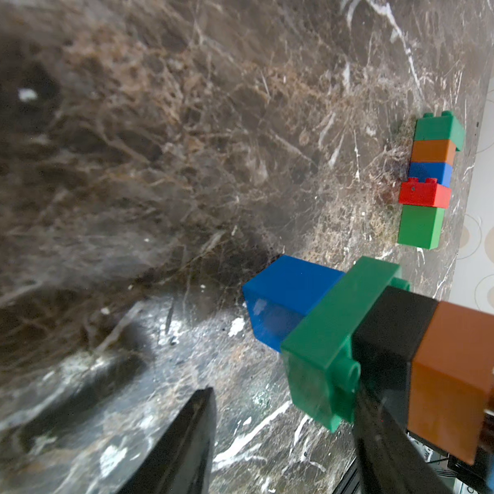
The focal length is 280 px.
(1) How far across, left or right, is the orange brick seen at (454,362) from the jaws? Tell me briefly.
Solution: From here, 5.0 centimeters right.
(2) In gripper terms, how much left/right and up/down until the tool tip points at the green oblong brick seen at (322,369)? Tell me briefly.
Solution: 1.3 centimeters right and 1.6 centimeters up, roughly.
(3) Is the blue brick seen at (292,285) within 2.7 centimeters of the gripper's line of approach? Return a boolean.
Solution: true
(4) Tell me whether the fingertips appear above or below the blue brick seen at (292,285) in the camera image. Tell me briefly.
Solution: The fingertips appear below the blue brick seen at (292,285) in the camera image.
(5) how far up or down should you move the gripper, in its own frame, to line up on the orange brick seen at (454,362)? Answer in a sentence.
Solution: Jog 2.4 centimeters up.
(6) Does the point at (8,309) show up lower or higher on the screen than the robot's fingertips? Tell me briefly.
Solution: In the camera image, the point at (8,309) appears higher than the robot's fingertips.
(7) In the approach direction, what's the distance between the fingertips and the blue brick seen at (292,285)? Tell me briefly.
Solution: Around 4.4 centimeters to go.
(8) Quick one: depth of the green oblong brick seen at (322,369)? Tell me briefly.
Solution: Somewhere near 8.7 centimeters.
